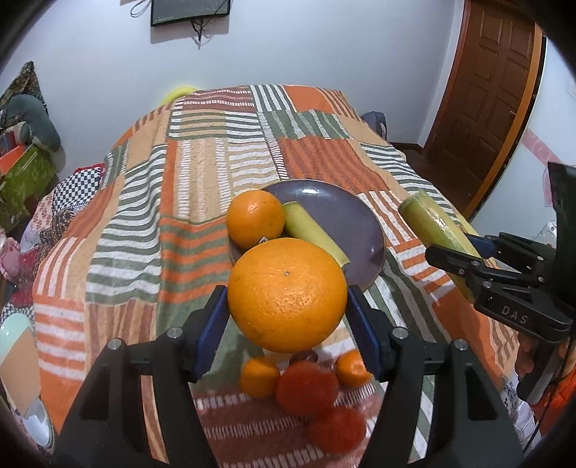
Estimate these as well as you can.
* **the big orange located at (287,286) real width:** 5.8 cm
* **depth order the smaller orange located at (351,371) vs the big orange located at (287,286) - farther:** the smaller orange
